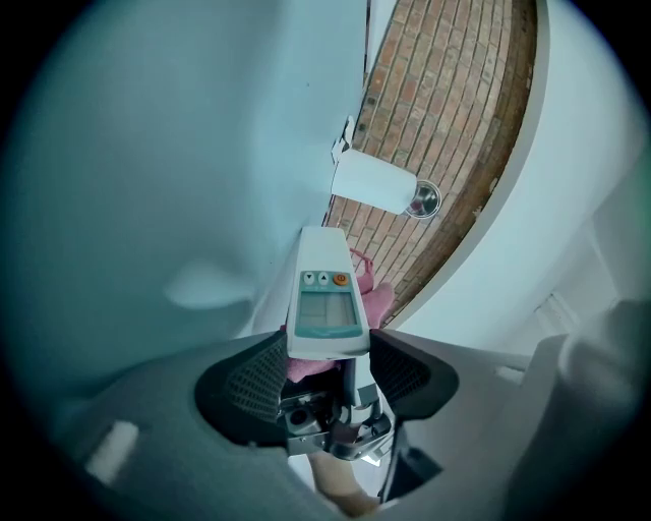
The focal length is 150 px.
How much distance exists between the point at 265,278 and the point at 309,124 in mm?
128

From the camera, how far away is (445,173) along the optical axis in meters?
0.507

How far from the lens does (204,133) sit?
0.029 m

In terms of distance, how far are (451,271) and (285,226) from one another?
0.823m

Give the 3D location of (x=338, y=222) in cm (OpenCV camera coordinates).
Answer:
(4.5, -15.2, 70.9)

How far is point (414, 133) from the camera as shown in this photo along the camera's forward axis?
449mm

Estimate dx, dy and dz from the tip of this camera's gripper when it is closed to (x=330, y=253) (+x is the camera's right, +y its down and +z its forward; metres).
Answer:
(-0.007, -0.054, 0.021)

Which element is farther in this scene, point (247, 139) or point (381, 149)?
point (381, 149)

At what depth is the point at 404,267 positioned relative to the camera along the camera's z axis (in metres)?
0.804

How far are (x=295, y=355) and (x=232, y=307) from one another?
4.7 cm

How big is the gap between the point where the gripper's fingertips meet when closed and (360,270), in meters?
0.769

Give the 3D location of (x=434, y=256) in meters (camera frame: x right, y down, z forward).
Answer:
(0.576, 0.013, 0.738)

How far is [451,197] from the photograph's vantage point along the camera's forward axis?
557 millimetres

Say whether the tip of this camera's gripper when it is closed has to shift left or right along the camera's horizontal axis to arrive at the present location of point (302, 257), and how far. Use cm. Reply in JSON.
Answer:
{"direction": "left", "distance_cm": 3.0}

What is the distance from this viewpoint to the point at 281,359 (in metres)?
0.076

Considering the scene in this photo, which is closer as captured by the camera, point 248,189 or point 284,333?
point 248,189

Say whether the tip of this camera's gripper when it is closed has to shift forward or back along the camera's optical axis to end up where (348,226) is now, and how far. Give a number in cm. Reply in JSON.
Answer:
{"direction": "forward", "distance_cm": 60.6}

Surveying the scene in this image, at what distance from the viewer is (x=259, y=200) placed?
75mm

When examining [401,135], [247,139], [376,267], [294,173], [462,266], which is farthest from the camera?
[376,267]

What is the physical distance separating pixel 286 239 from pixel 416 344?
0.134m

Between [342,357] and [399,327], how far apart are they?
3.395ft

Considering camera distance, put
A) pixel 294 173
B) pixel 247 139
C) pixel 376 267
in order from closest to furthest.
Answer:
1. pixel 247 139
2. pixel 294 173
3. pixel 376 267

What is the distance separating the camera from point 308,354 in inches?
3.12

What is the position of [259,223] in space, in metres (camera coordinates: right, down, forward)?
(-0.040, -0.018, 0.085)

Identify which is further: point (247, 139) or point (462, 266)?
point (462, 266)

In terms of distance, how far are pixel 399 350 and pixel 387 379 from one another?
0.025 meters

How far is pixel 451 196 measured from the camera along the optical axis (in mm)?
555
